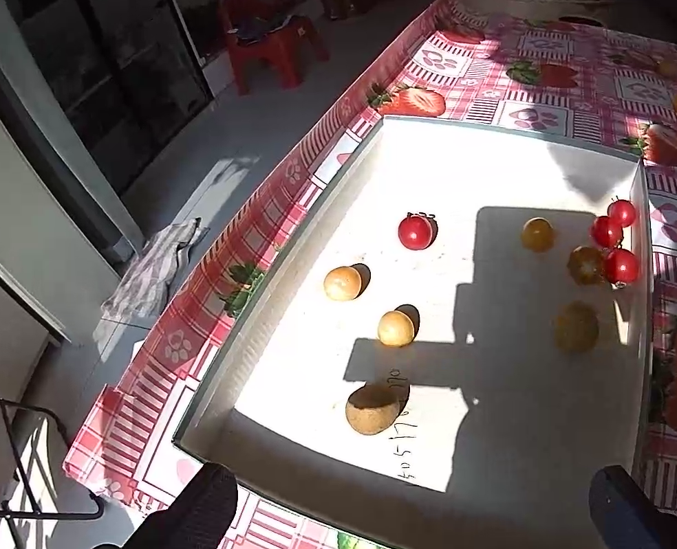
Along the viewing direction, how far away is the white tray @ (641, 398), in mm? 144
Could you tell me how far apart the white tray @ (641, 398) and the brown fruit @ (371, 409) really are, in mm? 123
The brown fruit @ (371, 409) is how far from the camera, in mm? 183
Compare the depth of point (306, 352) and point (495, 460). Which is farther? point (306, 352)
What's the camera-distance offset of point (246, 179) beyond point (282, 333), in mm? 1241
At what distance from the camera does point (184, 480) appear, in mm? 204
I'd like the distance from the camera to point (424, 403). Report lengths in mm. 200
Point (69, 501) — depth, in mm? 828
